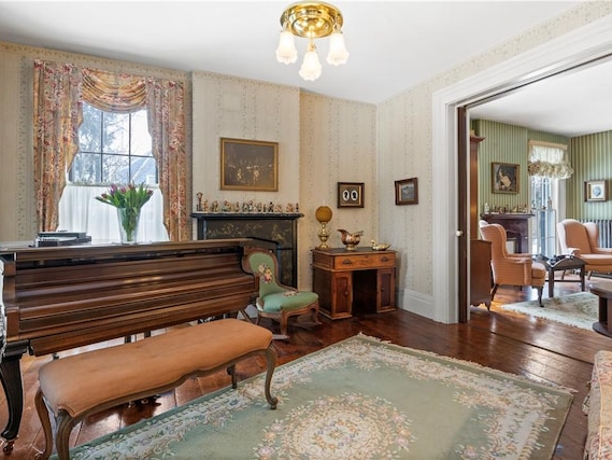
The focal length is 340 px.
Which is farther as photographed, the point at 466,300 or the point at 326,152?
the point at 326,152

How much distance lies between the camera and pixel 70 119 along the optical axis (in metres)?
3.48

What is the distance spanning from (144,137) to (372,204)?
10.4 feet

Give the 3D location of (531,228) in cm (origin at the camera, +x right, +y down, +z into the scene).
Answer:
(453, -2, 678)

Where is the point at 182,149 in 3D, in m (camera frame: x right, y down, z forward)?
(-1.42, -0.93, 4.00)

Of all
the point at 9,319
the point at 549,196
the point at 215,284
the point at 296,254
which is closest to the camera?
the point at 9,319

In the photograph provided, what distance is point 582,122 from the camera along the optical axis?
6383mm

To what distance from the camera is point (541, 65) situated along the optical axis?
2.90 meters

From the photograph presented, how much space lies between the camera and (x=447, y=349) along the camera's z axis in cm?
311

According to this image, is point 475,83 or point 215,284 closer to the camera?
point 215,284

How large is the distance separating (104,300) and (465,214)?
3670mm

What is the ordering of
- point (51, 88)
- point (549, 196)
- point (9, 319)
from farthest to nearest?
point (549, 196), point (51, 88), point (9, 319)

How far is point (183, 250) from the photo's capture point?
93.2 inches

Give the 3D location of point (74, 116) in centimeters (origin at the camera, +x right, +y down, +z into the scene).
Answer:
(-231, -113, 351)

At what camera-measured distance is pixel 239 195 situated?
4231 mm

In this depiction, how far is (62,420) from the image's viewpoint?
144 centimetres

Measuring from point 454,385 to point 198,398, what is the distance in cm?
177

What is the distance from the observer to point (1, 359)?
166 centimetres

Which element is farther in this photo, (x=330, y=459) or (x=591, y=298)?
(x=591, y=298)

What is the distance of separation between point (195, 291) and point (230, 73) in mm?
2922

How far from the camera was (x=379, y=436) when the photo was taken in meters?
1.85

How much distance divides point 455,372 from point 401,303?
6.61 ft

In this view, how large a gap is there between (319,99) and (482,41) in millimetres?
2158
